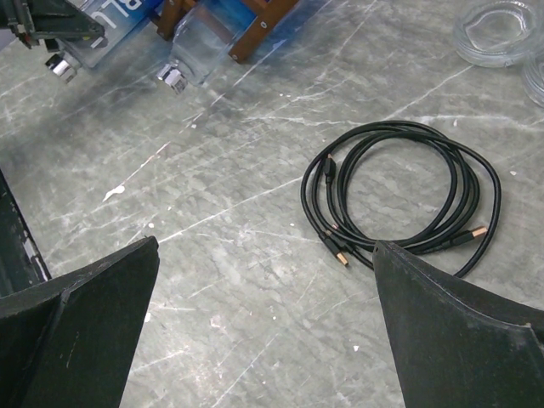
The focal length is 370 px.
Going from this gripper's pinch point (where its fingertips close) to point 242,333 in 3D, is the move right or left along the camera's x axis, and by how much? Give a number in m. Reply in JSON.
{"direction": "left", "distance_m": 0.025}

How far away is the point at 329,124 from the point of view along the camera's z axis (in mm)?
429

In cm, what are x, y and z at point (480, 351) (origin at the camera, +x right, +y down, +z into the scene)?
(4.0, 2.8, 6.9)

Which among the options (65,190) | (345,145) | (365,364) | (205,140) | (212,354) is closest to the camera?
(365,364)

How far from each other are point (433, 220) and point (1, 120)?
69.2 cm

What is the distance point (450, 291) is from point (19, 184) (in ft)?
2.015

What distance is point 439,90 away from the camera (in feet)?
1.330

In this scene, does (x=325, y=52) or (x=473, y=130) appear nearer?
(x=473, y=130)

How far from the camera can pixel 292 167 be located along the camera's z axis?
0.417 m

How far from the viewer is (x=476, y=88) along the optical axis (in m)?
0.393

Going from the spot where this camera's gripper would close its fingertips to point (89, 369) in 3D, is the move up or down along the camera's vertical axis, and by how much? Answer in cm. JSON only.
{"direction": "down", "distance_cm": 2.6}

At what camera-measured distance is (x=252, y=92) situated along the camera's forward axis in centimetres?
48.5

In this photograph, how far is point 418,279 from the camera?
0.100 meters

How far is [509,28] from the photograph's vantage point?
396 millimetres

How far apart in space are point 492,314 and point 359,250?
284mm

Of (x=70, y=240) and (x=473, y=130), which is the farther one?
(x=70, y=240)

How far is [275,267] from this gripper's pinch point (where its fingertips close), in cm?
22.8

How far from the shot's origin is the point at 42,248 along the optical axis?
0.475m

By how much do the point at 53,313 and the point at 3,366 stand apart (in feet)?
0.050

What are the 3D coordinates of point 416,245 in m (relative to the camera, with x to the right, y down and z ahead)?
(0.130, 0.037, 0.330)

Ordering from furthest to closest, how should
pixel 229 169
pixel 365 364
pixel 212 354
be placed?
1. pixel 229 169
2. pixel 212 354
3. pixel 365 364

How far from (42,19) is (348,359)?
0.509 m

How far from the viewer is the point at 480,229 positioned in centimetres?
31.8

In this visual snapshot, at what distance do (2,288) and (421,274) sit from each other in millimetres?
528

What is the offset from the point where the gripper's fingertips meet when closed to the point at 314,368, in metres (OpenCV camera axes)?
(0.040, 0.127, 0.174)

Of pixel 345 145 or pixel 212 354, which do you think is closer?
pixel 212 354

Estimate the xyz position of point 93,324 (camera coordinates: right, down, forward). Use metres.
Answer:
(-0.048, 0.032, 0.099)
